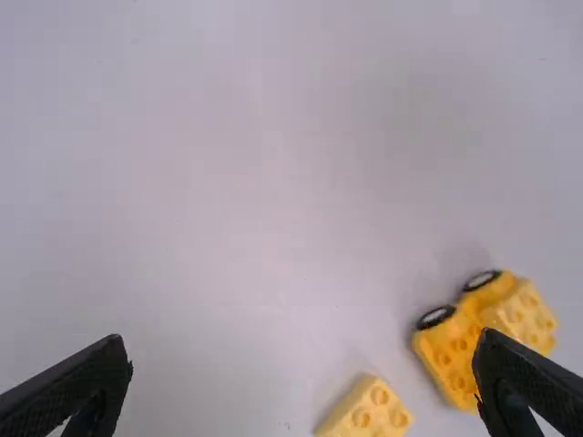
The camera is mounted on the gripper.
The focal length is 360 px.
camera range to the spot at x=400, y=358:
237 millimetres
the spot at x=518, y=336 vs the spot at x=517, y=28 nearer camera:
The spot at x=518, y=336
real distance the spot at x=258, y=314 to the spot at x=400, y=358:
100 millimetres
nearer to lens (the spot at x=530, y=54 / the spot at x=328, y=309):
The spot at x=328, y=309
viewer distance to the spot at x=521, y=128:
338 millimetres
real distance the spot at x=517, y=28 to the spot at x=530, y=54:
35 millimetres
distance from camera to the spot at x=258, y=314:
223 millimetres
